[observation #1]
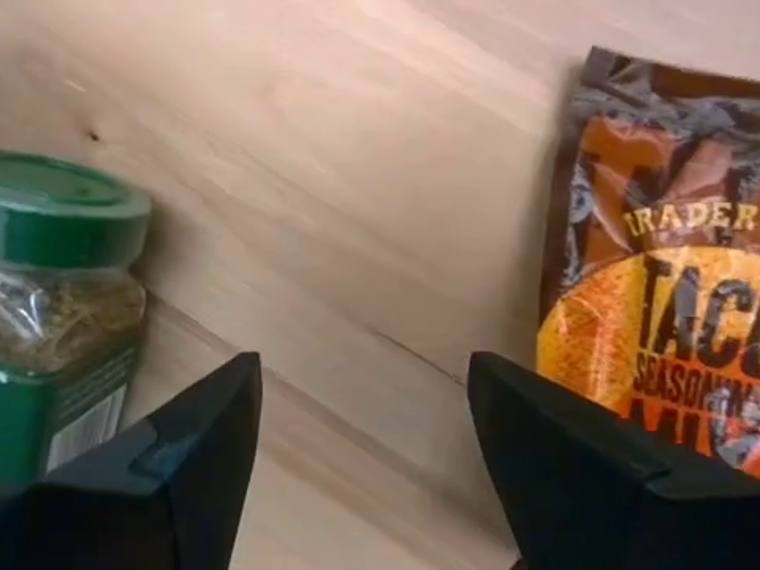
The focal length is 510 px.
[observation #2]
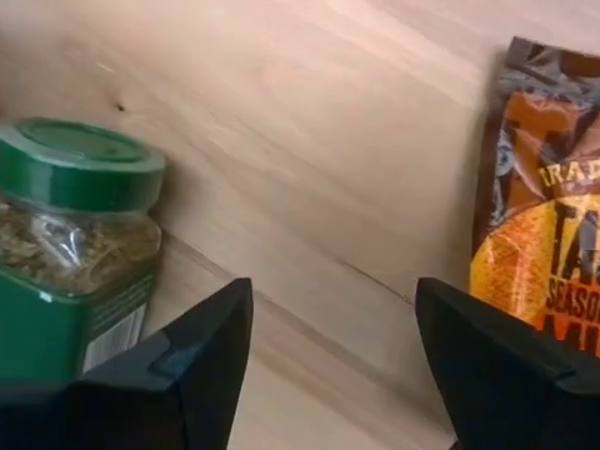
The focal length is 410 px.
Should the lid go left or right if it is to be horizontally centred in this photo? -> right
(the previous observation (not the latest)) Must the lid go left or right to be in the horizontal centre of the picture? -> right
